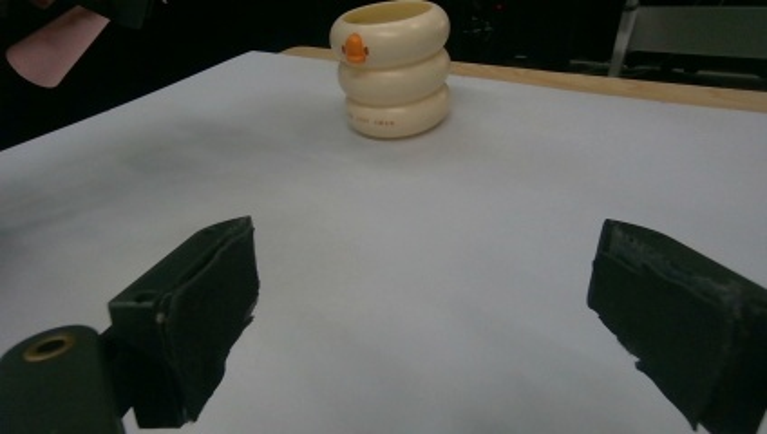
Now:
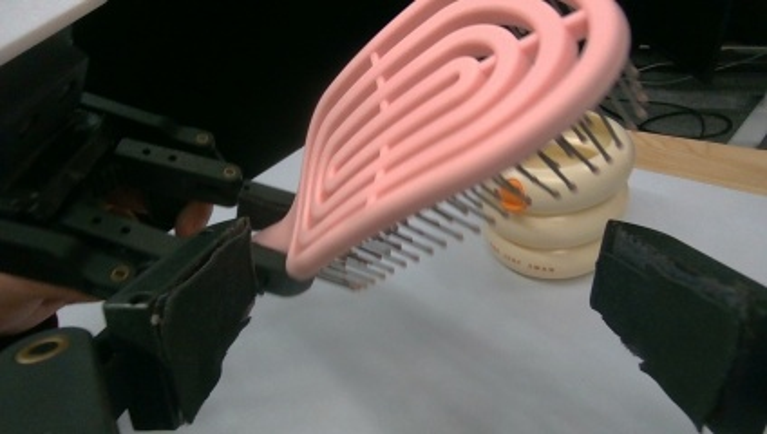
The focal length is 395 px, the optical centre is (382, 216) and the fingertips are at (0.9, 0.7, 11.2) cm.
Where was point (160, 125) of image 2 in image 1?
out of view
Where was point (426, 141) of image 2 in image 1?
out of view
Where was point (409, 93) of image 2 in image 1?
out of view
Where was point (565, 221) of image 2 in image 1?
[400, 76]
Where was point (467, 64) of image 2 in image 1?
out of view
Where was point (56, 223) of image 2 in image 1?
out of view
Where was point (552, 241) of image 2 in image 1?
[391, 96]
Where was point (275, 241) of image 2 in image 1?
out of view
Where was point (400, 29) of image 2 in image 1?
out of view
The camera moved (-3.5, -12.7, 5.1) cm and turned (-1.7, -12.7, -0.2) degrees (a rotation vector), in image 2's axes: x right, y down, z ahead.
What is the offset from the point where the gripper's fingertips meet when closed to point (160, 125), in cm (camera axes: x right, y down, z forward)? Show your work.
Match in image 1: out of view, so can't triangulate
Depth by eye ~ 16.9 cm
Right of the camera = (x - centre x) * depth / focal length = (160 - 382) * 16.9 / 395 = -9.5 cm
Down from the camera = (y - centre y) * depth / focal length = (125 - 216) * 16.9 / 395 = -3.9 cm
From the fingertips = (right, down, depth) - fingertips = (-9.5, -3.9, 16.9) - (0.9, 0.7, 11.2) = (-10.4, -4.6, 5.7) cm
Is that point where the fingertips would close? no
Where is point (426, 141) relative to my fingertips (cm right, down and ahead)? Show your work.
Match in image 1: out of view, so can't triangulate
Depth by eye ~ 9.3 cm
Right of the camera = (x - centre x) * depth / focal length = (426 - 382) * 9.3 / 395 = 1.0 cm
Down from the camera = (y - centre y) * depth / focal length = (141 - 216) * 9.3 / 395 = -1.8 cm
From the fingertips = (right, down, depth) - fingertips = (1.0, -1.8, 9.3) - (0.9, 0.7, 11.2) = (0.1, -2.5, -1.9) cm
Is that point where the fingertips would close? no
